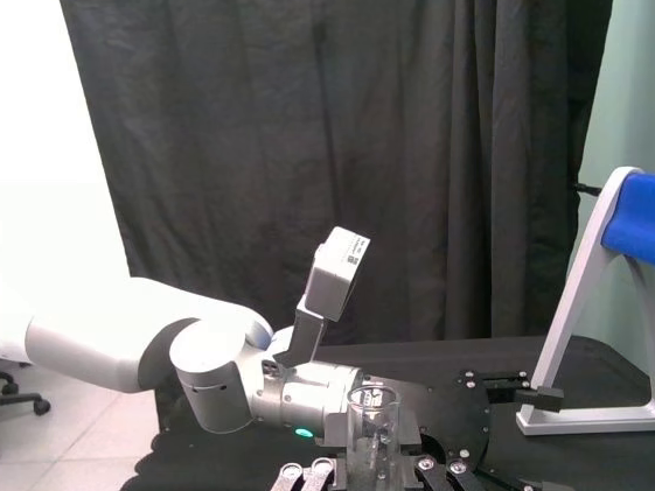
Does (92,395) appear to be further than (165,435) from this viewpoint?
Yes

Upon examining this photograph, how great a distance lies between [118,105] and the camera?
4.032 ft

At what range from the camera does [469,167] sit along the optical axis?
0.918 meters

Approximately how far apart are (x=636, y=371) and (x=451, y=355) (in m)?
0.236

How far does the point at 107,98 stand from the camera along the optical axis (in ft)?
4.035

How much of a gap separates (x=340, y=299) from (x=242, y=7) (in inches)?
41.75

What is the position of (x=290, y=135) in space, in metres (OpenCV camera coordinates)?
(-0.091, -0.271, 1.154)

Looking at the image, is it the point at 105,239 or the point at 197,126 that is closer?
the point at 197,126

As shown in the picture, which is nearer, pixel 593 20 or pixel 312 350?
pixel 312 350

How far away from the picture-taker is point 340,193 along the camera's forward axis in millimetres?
1161

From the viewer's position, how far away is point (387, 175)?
1.132m

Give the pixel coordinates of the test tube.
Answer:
(374, 443)

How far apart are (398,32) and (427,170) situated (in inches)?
12.68

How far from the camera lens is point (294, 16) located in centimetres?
109.6

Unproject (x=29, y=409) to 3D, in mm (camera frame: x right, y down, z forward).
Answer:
(-1255, 696, 1938)

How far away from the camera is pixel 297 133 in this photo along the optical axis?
1.150 metres

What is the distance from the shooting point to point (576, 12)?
89.0 cm

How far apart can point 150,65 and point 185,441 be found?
100.0 cm
